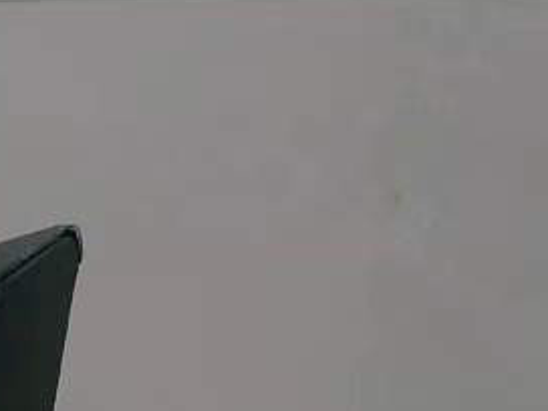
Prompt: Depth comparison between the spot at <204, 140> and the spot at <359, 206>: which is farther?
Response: The spot at <204, 140>

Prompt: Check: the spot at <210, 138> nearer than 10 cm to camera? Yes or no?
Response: No

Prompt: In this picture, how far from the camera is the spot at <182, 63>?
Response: 30.7 cm

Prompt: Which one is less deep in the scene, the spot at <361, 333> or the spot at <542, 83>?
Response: The spot at <361, 333>

